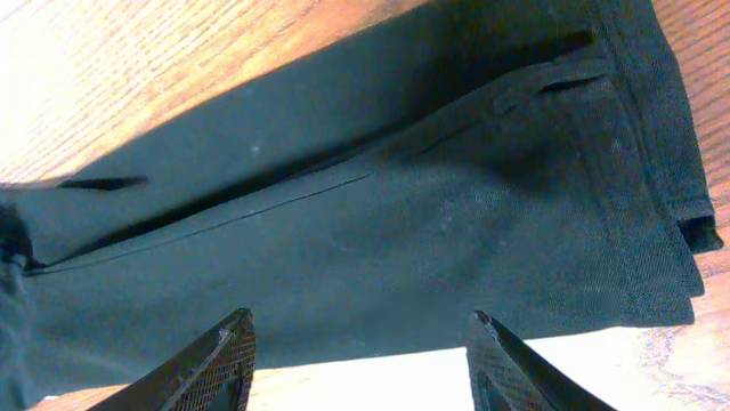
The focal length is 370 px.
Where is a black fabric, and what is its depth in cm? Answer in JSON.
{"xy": [435, 177], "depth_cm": 18.9}
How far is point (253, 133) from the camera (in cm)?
23.0
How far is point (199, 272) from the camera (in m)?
0.243
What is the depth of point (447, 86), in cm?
19.0
